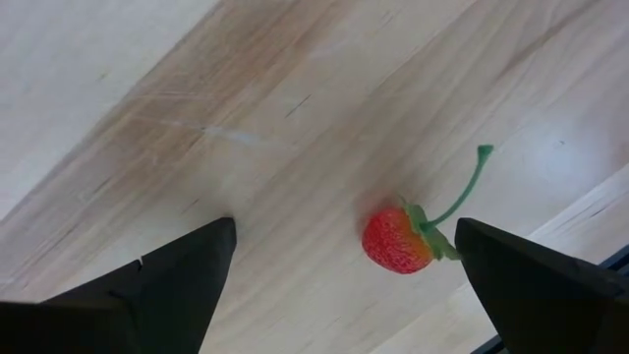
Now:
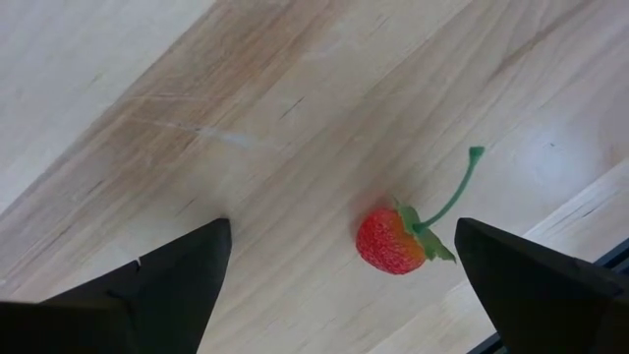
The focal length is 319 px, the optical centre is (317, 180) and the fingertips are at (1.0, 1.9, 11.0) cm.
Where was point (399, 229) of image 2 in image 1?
[406, 228]
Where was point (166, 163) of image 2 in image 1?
[172, 162]
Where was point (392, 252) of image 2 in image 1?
[399, 251]
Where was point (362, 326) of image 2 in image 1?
[366, 326]
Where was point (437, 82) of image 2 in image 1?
[444, 80]
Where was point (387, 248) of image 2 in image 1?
[394, 247]
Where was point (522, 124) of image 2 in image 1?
[531, 122]
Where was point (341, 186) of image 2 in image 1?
[347, 185]
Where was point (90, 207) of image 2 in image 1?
[95, 207]
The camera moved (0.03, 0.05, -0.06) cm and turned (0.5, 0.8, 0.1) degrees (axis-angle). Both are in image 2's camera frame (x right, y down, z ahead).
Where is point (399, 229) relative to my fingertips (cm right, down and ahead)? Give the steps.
In image 1: (406, 228)
Lens distortion: small
With the camera's turn undone = (406, 228) rotated by (-0.5, -0.8, -0.1) degrees = (401, 231)
Parallax in x = 401 - 399 = 2 px, too small to triangulate
Depth by eye: about 10.6 cm
Right of the camera = (x - centre x) * depth / focal length = (399 - 317) * 10.6 / 319 = 2.7 cm
Down from the camera = (y - centre y) * depth / focal length = (229 - 180) * 10.6 / 319 = 1.6 cm
From the fingertips = (right, down, depth) - fingertips = (2.7, 1.6, 10.6) - (1.0, 1.9, 11.0) = (1.7, -0.3, -0.4) cm
If I closed now, would that point be between the fingertips? yes
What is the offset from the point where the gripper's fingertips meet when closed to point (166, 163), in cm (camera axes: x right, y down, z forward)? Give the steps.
In image 1: (172, 162)
Lens distortion: small
With the camera's turn undone = (172, 162) rotated by (-0.5, -0.8, -0.1) degrees = (167, 165)
Parallax in y = 165 - 163 = 2 px, too small to triangulate
Depth by eye: about 9.5 cm
Right of the camera = (x - centre x) * depth / focal length = (166 - 317) * 9.5 / 319 = -4.5 cm
Down from the camera = (y - centre y) * depth / focal length = (163 - 180) * 9.5 / 319 = -0.5 cm
From the fingertips = (right, down, depth) - fingertips = (-4.5, -0.5, 9.5) - (1.0, 1.9, 11.0) = (-5.5, -2.4, -1.5) cm
If I closed now, would that point be between the fingertips? no
